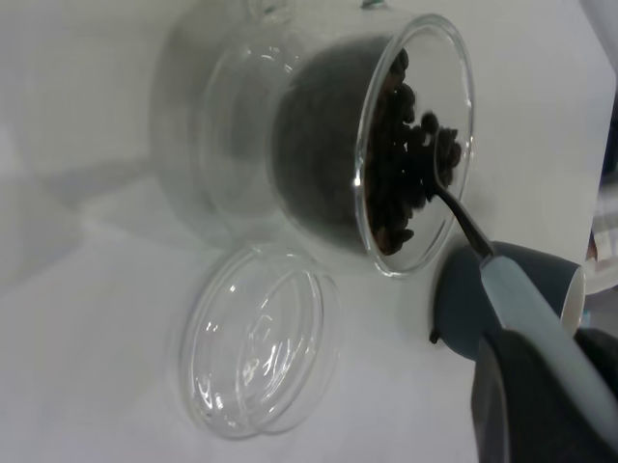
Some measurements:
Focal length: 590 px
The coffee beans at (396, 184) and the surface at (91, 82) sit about 4.2 inches from each other.
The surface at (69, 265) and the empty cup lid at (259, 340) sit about 4.4 inches from each other.
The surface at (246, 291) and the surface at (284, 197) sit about 2.5 inches from each other.
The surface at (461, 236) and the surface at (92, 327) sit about 13.2 inches from each other.
